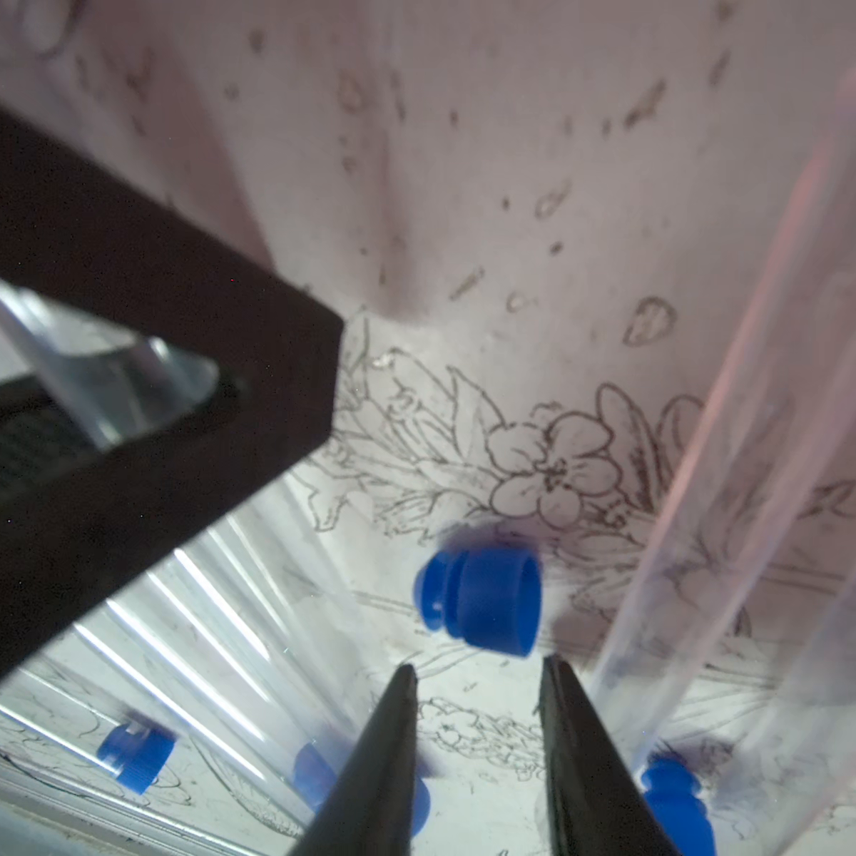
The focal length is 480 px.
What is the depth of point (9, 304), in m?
0.080
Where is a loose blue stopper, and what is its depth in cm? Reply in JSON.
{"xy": [480, 600], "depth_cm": 8.1}
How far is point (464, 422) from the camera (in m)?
0.075
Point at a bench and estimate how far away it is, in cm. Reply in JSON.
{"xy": [476, 222], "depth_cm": 5.9}
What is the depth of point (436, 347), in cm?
6.9
